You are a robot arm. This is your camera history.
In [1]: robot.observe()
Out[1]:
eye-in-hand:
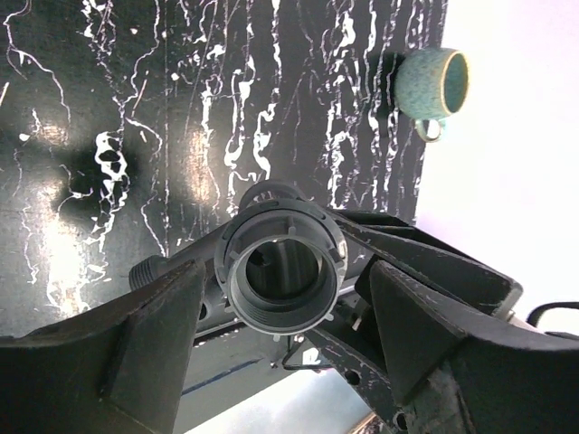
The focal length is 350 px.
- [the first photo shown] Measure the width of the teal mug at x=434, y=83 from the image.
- 118 millimetres
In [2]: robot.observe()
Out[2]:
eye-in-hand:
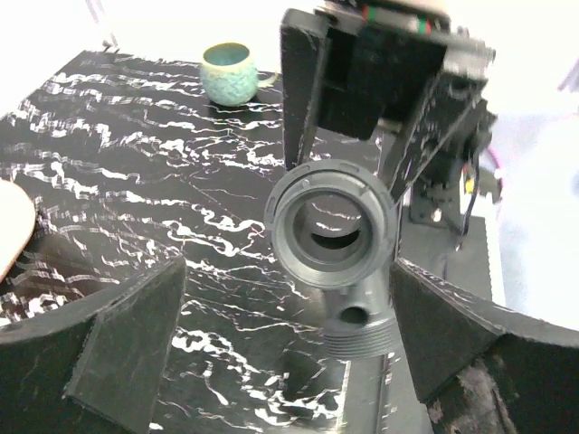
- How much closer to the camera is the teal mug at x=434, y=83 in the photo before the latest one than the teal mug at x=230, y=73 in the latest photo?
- 97 millimetres
